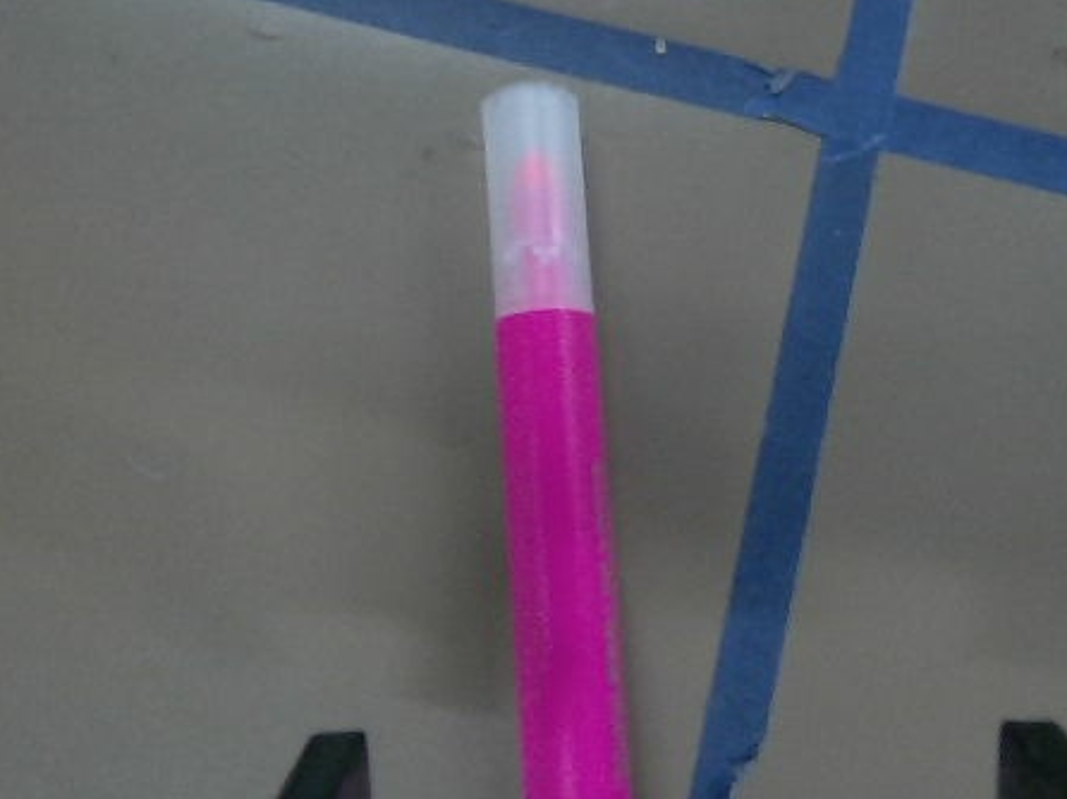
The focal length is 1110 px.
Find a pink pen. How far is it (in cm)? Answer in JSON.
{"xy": [577, 790], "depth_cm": 16.0}
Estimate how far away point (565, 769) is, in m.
0.160
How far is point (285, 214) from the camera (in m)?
0.179
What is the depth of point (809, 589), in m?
0.177
